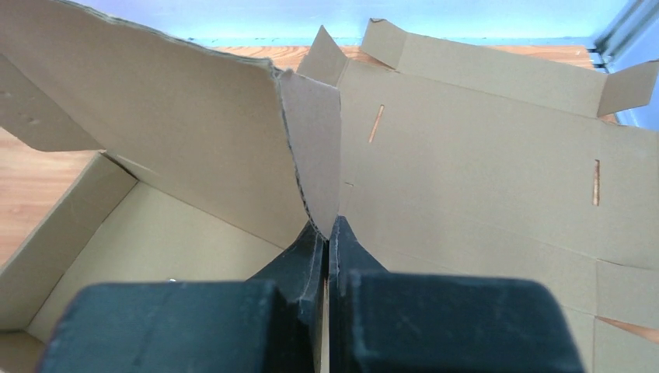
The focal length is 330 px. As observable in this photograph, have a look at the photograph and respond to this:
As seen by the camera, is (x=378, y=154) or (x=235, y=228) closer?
(x=235, y=228)

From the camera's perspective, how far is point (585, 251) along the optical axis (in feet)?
1.105

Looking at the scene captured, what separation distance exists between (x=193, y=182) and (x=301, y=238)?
0.637 ft

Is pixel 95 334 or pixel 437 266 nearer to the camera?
pixel 95 334

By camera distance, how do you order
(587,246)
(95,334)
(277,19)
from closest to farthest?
(95,334), (587,246), (277,19)

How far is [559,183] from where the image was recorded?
14.63 inches

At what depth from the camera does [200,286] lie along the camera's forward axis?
0.034 metres

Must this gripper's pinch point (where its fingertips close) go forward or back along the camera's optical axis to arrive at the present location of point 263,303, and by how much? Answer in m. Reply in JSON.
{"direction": "back", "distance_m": 0.115}

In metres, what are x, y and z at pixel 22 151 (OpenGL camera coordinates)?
(-0.383, 0.042, -0.416)

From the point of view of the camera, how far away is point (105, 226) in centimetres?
36.7

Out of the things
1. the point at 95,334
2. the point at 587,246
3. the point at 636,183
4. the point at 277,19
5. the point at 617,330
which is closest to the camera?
the point at 95,334

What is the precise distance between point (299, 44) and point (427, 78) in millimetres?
191

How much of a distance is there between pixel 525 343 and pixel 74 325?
0.138 ft

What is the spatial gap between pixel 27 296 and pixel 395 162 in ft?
1.305

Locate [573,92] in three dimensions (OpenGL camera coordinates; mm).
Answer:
(315, 116, -419)

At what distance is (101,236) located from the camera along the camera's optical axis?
0.362 metres

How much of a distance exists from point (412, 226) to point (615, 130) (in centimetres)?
28.1

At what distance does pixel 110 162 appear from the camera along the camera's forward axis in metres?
0.349

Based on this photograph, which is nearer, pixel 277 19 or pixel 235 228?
pixel 235 228

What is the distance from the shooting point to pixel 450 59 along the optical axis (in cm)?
45.2

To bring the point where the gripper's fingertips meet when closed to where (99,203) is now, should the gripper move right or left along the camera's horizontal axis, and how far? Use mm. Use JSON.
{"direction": "left", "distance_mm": 238}

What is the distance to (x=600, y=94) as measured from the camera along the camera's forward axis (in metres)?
0.416

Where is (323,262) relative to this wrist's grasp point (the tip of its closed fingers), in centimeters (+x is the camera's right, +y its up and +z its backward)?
(0.5, -0.4, 5.4)

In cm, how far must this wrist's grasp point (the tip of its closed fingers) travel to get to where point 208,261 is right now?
23.6

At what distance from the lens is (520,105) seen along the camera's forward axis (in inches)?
16.52

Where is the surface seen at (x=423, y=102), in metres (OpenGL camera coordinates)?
(0.126, 0.106, -0.428)

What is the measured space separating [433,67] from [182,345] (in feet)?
1.586
